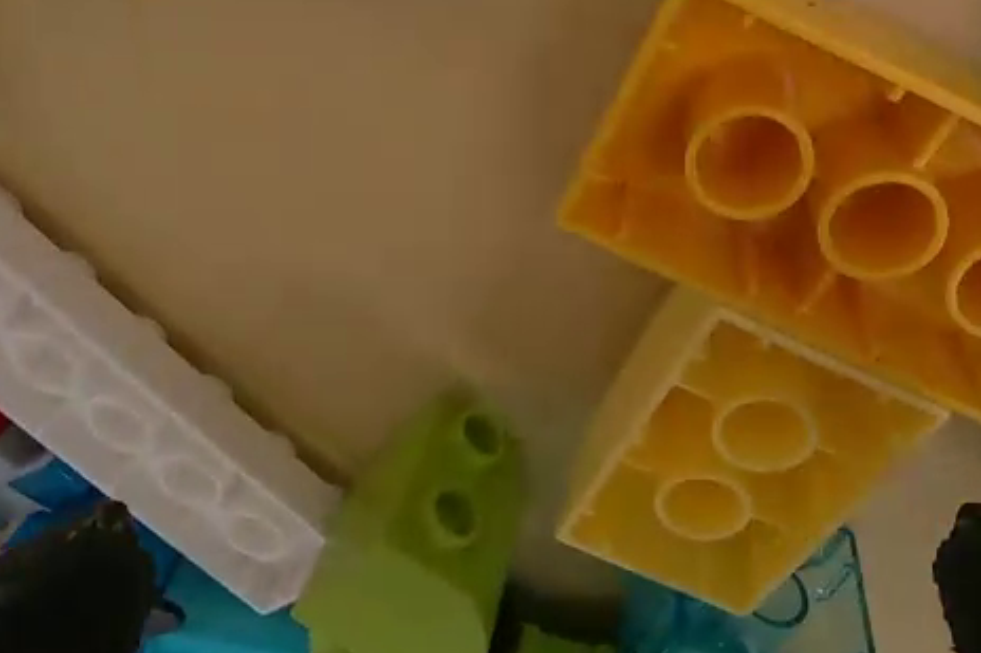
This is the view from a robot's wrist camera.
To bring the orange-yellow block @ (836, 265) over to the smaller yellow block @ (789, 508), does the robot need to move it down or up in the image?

down

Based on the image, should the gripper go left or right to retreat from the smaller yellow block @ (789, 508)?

left

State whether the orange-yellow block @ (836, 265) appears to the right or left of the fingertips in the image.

right

